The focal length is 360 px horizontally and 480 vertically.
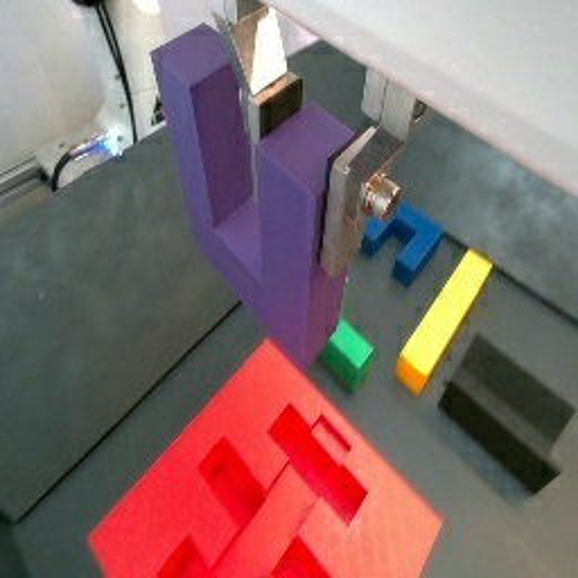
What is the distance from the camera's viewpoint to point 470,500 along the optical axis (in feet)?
1.273

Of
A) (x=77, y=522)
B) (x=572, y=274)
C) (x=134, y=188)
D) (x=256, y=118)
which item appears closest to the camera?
(x=256, y=118)

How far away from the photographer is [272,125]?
0.447 ft

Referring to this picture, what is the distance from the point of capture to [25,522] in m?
0.370

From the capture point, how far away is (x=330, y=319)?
191mm

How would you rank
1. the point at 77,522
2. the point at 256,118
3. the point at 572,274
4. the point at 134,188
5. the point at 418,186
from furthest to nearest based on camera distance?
1. the point at 418,186
2. the point at 572,274
3. the point at 134,188
4. the point at 77,522
5. the point at 256,118

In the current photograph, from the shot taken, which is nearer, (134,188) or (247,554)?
(247,554)

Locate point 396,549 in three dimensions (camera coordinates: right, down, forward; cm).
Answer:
(10.2, 17.4, 31.4)

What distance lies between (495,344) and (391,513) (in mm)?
276

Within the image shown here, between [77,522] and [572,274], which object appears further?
[572,274]

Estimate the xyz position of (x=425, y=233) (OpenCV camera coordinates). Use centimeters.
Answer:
(22.9, -7.0, 56.4)

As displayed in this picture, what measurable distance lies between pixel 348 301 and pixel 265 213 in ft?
1.308

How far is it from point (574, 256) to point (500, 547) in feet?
1.137

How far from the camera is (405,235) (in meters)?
0.588

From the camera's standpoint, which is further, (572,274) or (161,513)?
(572,274)

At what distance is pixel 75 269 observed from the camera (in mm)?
400

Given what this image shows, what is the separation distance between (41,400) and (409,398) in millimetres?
429

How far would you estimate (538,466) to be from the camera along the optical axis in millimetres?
370

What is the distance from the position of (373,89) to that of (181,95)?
0.091 metres

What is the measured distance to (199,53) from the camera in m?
0.162

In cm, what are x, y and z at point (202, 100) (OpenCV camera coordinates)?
(-3.6, -6.5, 15.9)

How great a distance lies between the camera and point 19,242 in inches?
14.57

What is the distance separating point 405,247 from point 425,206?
7.9 cm
